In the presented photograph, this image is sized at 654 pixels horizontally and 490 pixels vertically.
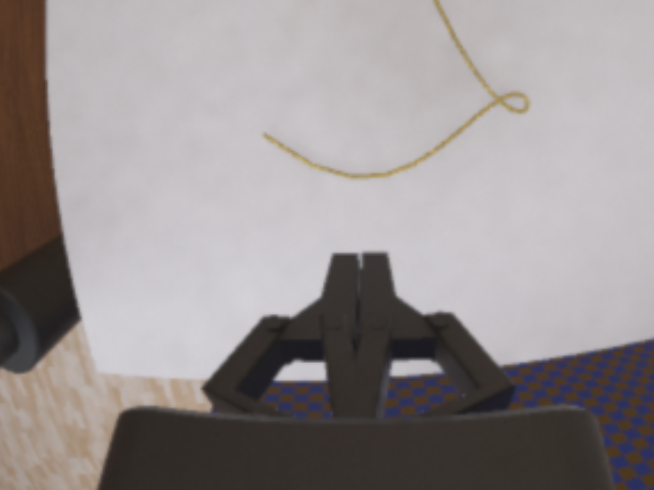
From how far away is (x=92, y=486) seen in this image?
64.57 inches

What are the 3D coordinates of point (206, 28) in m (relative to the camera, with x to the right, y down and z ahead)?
(-0.087, -0.145, 0.301)

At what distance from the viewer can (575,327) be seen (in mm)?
365

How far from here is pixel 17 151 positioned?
0.583 meters

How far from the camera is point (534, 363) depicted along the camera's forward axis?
80.5cm

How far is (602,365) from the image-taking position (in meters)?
0.756

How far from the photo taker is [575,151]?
0.318 meters

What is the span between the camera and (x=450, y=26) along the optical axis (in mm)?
291

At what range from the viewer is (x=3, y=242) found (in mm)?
559

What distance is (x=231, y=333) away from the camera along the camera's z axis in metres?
0.373

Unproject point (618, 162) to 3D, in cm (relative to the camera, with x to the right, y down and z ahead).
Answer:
(22.5, -5.9, 32.0)

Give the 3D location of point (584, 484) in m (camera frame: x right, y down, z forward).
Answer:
(0.040, 0.041, 0.064)
